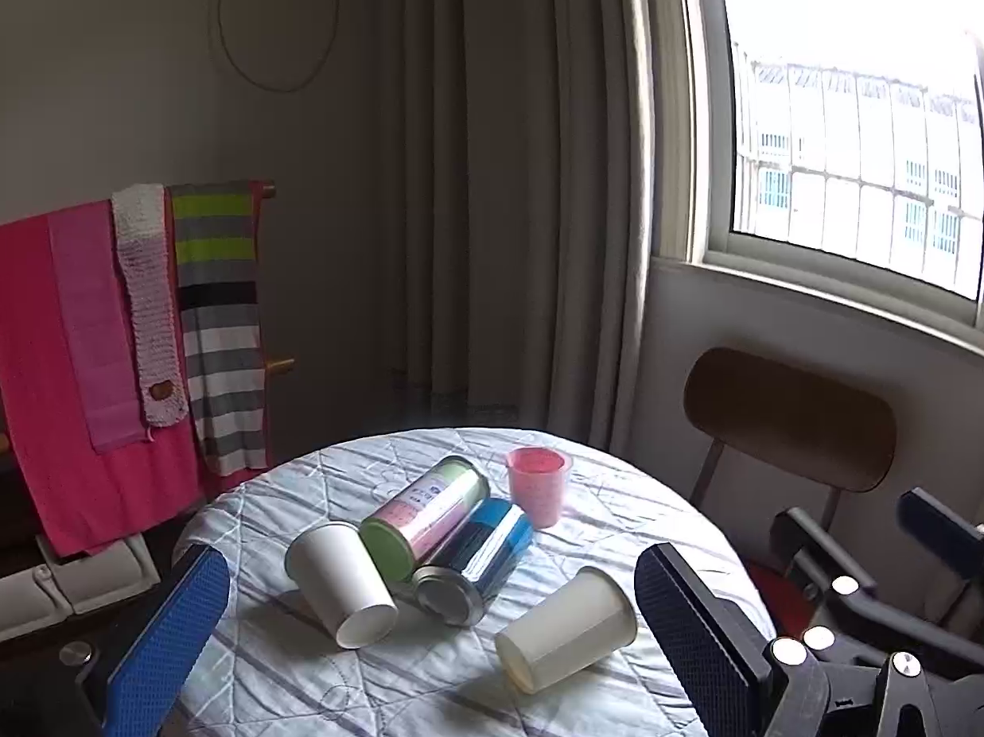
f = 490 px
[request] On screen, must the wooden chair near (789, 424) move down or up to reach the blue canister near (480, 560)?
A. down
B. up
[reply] A. down
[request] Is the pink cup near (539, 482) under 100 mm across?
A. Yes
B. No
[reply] A. Yes
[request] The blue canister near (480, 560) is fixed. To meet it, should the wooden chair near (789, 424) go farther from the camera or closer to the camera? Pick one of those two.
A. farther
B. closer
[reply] B. closer
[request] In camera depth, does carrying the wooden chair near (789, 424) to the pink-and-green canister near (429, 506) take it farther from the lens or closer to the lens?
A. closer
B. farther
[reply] A. closer
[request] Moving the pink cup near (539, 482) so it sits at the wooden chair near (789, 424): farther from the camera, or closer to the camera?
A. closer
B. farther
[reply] B. farther
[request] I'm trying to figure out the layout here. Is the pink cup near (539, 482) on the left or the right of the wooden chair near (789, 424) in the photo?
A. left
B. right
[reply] A. left
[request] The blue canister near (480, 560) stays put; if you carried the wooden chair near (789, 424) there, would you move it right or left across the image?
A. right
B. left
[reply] B. left
